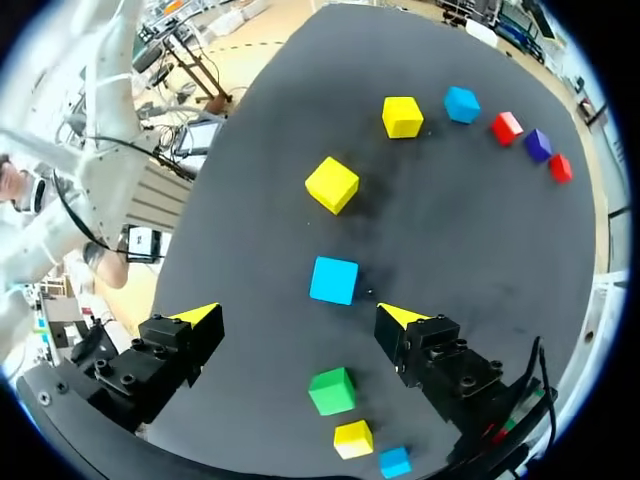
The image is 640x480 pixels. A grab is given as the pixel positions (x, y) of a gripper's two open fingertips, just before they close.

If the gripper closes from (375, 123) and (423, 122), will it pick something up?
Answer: Yes

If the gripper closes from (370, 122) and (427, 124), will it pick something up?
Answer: Yes

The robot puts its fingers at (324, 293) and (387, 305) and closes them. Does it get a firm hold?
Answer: No

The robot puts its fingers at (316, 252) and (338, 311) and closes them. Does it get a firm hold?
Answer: Yes

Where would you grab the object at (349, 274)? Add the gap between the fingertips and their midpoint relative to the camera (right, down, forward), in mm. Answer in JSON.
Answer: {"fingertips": [[304, 272], [368, 285]], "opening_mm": 53, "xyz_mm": [24, 37, 164]}

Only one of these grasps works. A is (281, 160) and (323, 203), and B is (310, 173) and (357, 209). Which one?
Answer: B

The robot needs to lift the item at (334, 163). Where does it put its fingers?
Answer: [[308, 171], [360, 213]]

